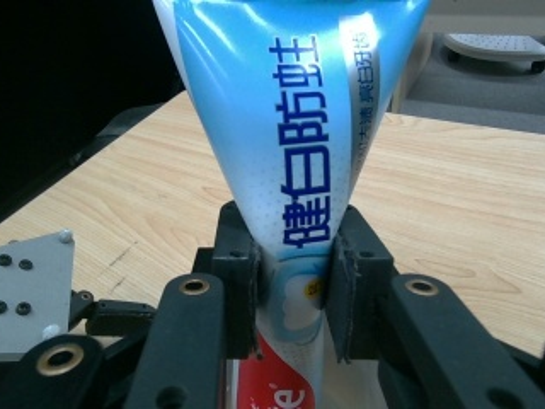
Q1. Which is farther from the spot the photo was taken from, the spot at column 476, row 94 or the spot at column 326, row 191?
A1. Farther: the spot at column 476, row 94

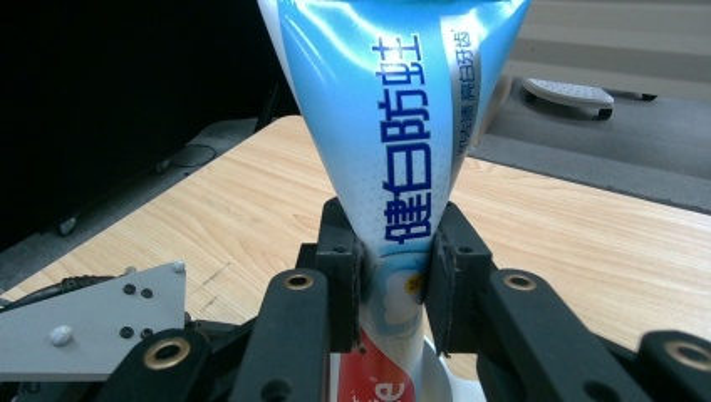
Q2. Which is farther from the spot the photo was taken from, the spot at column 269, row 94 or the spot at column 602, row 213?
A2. Farther: the spot at column 269, row 94

